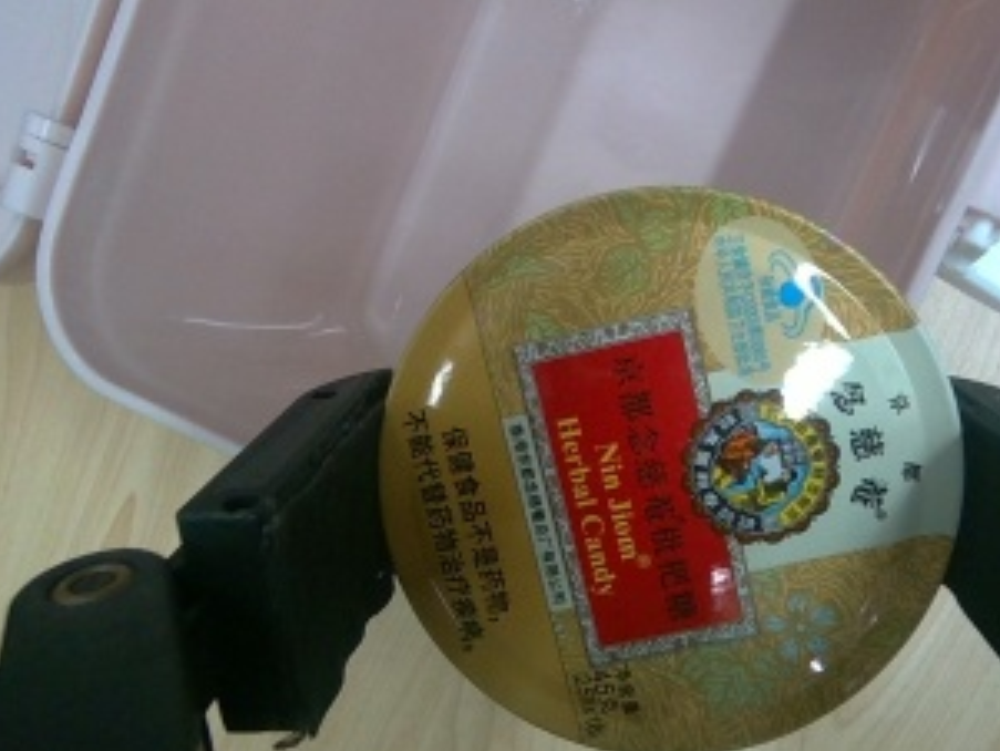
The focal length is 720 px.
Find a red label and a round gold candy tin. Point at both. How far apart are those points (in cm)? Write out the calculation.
Red label: at (619, 387), depth ≈ 8.3 cm
Round gold candy tin: at (672, 453), depth ≈ 8.4 cm
Gap in the image plane ≈ 1.0 cm
Depth gap = 8.4 - 8.3 = 0.1 cm
Straight-line distance = sqrt(gap in the image plane^2 + depth gap^2) = sqrt(1.0^2 + 0.1^2) = 1.0 cm
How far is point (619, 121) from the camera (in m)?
0.25
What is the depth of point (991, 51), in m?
0.12
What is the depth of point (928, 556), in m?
0.09
